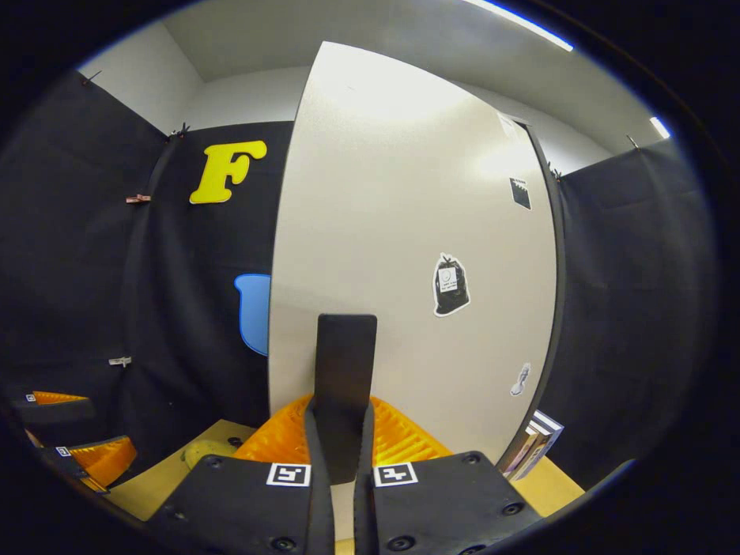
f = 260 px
For the surface at (397, 313) versus the surface at (162, 390), the deeper object is the surface at (162, 390).
Comparing the surface at (252, 368) and the surface at (288, 436), the more distant object is the surface at (252, 368).
Measured point to point, the surface at (252, 368) and the surface at (162, 390) are 37.3 cm apart.
